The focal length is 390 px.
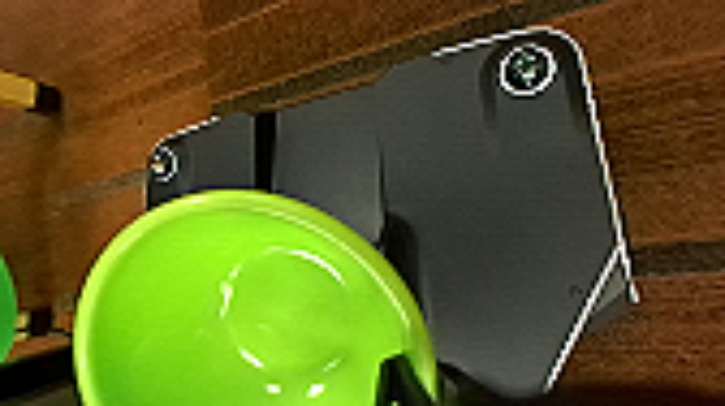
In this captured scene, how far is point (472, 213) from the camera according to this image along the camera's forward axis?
419 mm

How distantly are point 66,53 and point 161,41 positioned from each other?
421mm

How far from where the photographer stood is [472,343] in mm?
398

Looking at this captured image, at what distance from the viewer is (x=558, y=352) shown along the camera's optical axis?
363mm

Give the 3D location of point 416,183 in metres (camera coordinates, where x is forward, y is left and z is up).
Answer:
(0.448, -0.063, 0.022)

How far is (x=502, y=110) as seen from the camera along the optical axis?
0.411 metres

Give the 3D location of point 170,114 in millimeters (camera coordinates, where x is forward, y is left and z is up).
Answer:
(1001, 490, 228)

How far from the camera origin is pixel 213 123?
0.602 metres

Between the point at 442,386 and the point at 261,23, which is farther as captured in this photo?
the point at 261,23

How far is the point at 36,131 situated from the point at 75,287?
0.533 meters

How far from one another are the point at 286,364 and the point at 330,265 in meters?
0.048

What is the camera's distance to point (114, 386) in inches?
5.57

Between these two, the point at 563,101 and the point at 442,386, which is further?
the point at 563,101

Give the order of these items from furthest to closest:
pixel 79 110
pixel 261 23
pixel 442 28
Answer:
pixel 79 110 > pixel 261 23 > pixel 442 28

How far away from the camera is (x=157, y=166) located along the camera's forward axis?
2.087 feet

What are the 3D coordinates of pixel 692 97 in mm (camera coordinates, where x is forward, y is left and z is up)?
(567, -482, 154)

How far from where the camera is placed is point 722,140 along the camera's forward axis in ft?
1.809

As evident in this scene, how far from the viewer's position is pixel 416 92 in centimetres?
45.2

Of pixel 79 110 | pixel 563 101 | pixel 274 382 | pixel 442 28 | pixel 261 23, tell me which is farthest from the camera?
pixel 79 110

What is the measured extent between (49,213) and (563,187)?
4.646ft

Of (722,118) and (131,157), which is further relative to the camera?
(131,157)

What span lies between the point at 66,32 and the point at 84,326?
1.457m

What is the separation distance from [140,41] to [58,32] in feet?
1.301
